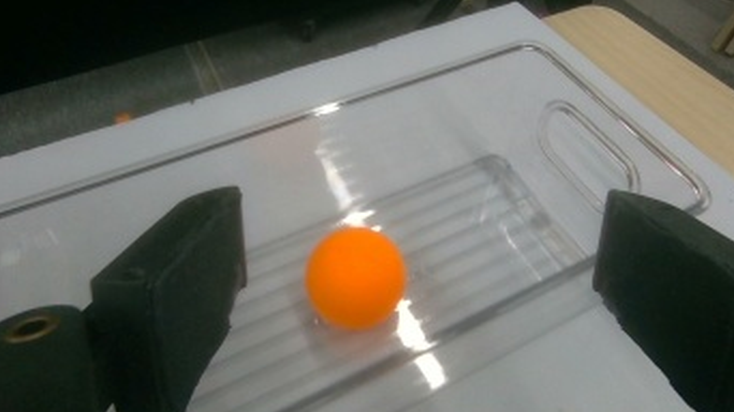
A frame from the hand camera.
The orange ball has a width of 3.9 centimetres.
